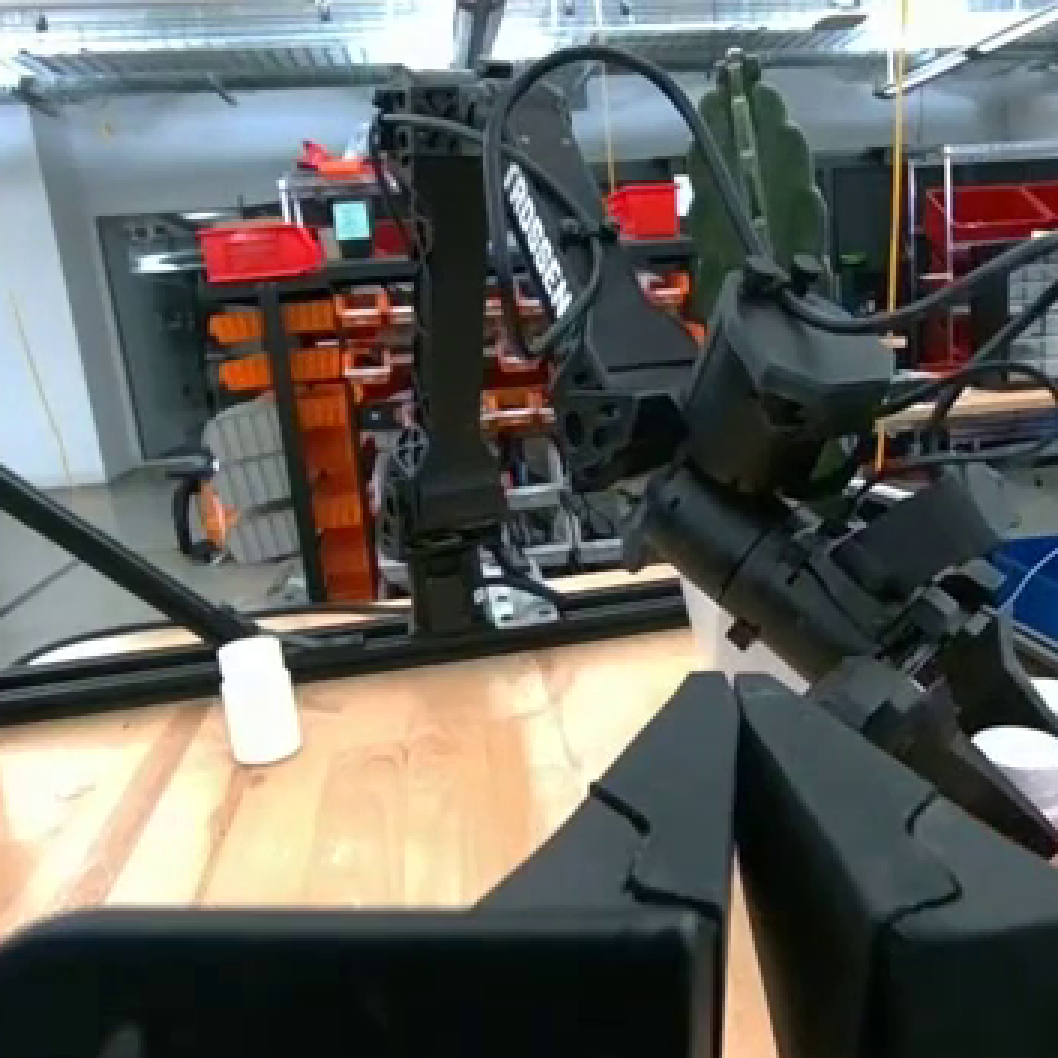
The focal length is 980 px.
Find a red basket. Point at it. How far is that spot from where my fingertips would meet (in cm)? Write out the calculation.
Where the fingertips would meet: pixel (726, 711), depth ≈ 10.9 cm
Red basket: pixel (256, 250), depth ≈ 251.1 cm
Ahead = object depth - fingertip depth = 251.1 - 10.9 = 240.2 cm
Right of the fingertips ≈ -98.4 cm
Down from the fingertips ≈ -78.2 cm
Straight-line distance = sqrt(ahead^2 + right^2 + down^2) = sqrt(240.2^2 + (-98.4)^2 + (-78.2)^2) = 271.1 cm
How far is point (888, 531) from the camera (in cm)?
36.9
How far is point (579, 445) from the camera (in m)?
0.422
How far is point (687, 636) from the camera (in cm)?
74.5
